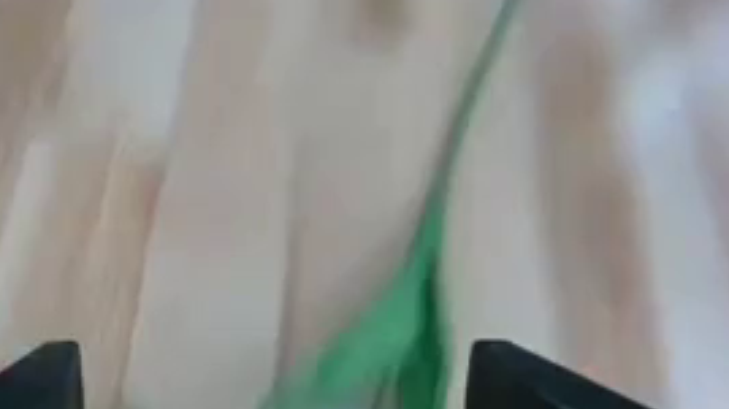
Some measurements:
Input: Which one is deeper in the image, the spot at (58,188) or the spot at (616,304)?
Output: spot at (616,304)
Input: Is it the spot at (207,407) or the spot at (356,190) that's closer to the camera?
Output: spot at (207,407)
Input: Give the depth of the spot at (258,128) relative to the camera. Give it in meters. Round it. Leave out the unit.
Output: 0.31
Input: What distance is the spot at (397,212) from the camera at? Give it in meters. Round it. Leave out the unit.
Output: 0.31
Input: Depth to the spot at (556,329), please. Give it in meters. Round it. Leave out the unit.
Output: 0.30
